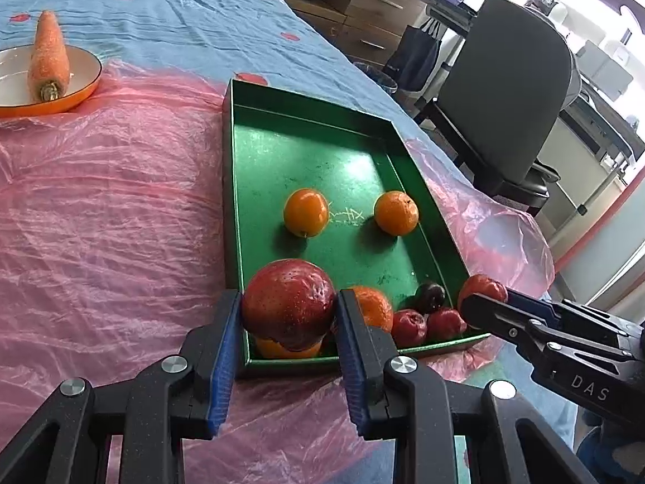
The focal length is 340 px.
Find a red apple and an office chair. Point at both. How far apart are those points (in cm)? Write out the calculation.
Red apple: pixel (289, 303), depth ≈ 10.1 cm
Office chair: pixel (501, 96), depth ≈ 77.0 cm
Difference in the image plane ≈ 68.8 cm
Depth difference = 77.0 − 10.1 = 66.9 cm
Distance = √(difference in the image plane² + depth difference²) = √(68.8² + 66.9²) = 96.0 cm
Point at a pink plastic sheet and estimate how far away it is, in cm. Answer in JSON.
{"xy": [33, 225], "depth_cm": 18.9}
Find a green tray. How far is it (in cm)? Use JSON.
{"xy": [312, 146], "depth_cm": 38.0}
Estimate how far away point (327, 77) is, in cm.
54.5
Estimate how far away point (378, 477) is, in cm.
16.2
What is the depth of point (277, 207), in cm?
29.6
